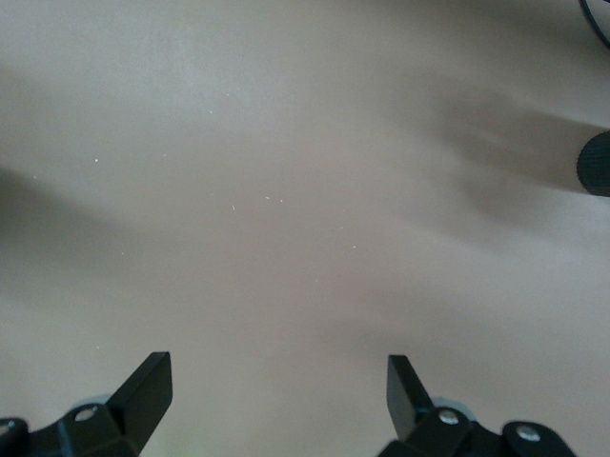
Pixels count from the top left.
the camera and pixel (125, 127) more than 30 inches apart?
no
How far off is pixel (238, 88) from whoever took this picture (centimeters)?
Estimated at 53 centimeters.
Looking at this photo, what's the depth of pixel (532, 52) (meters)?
Depth: 0.51 meters.
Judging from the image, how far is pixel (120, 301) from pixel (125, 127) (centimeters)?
Best guess: 27 centimeters.
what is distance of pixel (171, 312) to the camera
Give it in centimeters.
Estimated at 59 centimeters.
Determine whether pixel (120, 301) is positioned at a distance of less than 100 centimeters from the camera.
yes
